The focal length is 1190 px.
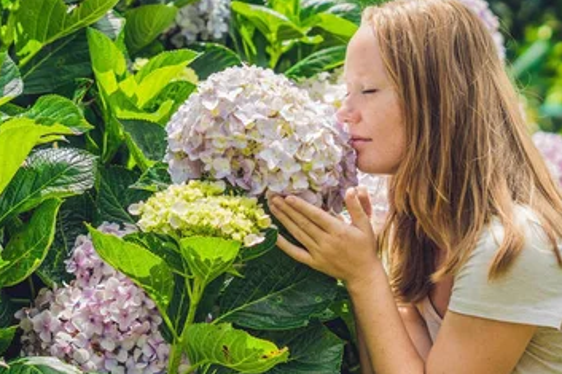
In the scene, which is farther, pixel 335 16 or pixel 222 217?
pixel 335 16

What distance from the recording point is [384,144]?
6.67 feet

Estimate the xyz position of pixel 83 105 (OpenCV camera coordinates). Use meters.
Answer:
(-0.35, -0.15, 2.15)

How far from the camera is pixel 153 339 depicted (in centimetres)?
181

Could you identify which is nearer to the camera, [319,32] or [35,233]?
[35,233]

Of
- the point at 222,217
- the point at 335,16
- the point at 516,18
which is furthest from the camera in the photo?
the point at 516,18

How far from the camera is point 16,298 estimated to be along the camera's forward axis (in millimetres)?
1988

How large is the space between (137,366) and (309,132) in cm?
43

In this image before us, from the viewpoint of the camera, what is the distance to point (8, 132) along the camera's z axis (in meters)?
1.71

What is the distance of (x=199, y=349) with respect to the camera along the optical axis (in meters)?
1.74

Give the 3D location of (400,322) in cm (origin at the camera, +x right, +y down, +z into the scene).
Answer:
(20, 22, 197)

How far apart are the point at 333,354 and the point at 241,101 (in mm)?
438

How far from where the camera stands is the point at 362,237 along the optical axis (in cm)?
191

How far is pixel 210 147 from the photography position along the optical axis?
1762 millimetres

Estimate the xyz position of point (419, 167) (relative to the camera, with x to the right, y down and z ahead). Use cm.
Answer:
(24, -3, 205)

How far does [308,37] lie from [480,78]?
0.46m

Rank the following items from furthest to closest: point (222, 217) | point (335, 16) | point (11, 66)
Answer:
1. point (335, 16)
2. point (11, 66)
3. point (222, 217)

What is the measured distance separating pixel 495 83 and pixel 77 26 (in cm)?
75

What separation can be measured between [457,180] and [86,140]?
0.66m

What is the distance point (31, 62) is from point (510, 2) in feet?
13.9

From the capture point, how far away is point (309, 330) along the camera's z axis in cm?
193

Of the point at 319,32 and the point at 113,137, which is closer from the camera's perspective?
the point at 113,137

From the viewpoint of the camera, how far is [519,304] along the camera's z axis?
6.32 ft
